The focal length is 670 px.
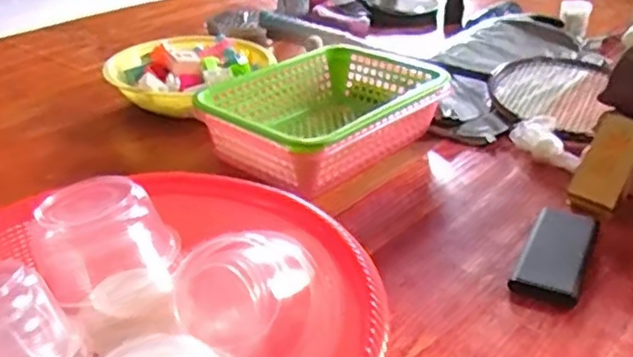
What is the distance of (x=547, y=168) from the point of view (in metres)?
0.854

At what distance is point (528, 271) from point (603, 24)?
1073mm

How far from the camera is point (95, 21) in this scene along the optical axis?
4.686 ft

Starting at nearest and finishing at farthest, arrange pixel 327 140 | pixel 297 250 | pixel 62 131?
pixel 297 250 < pixel 327 140 < pixel 62 131

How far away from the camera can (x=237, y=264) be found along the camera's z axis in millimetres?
510

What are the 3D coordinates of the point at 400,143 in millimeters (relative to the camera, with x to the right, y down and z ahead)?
(111, -46, 882)

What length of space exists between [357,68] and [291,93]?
113 mm

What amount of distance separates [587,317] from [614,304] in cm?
3.4

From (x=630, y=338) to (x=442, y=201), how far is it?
27.0 cm

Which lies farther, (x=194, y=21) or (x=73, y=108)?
(x=194, y=21)

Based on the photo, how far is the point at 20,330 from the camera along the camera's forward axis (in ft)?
1.371

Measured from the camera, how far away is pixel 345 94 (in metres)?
1.016

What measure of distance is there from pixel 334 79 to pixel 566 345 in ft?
1.839

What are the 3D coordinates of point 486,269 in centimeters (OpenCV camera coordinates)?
(17.2, 9.2, 67.2)

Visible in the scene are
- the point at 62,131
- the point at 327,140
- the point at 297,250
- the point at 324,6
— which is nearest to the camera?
the point at 297,250

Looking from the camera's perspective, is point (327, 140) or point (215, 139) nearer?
point (327, 140)

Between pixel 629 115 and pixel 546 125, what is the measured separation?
0.143 metres

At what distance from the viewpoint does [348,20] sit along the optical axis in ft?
4.505

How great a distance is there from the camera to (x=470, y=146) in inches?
35.71

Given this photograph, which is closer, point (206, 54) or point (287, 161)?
point (287, 161)

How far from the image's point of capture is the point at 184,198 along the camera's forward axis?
1.910 feet

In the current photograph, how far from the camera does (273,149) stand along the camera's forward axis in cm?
75.9

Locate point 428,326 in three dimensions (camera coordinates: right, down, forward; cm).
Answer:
(10.0, 13.2, 59.3)
